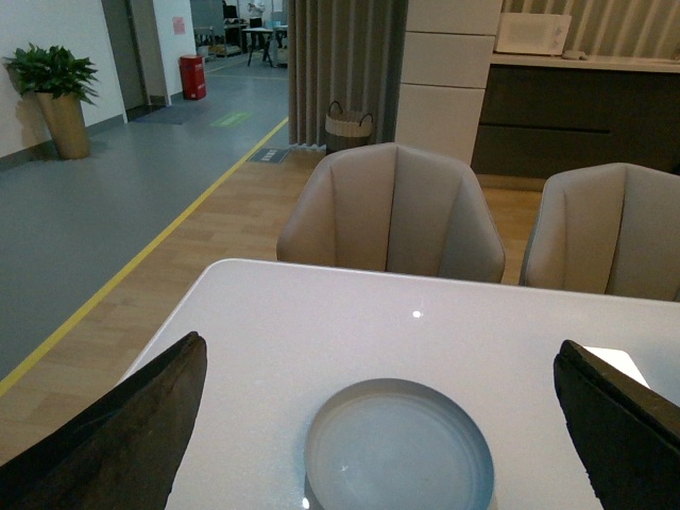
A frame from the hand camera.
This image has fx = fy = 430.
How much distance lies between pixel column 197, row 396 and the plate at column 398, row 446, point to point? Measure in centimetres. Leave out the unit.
42
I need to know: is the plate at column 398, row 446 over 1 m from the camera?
no
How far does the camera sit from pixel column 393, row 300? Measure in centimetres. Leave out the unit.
75
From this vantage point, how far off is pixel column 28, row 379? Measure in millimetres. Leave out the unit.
1489
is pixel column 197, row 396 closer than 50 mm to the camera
no
